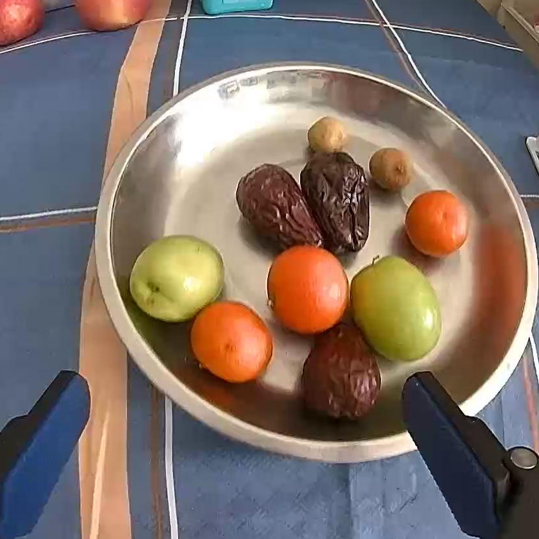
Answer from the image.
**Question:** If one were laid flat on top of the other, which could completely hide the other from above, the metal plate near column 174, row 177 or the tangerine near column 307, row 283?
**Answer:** the metal plate

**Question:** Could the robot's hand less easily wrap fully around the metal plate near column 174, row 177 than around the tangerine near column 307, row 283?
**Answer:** yes

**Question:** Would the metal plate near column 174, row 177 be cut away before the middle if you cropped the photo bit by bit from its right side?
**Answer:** no

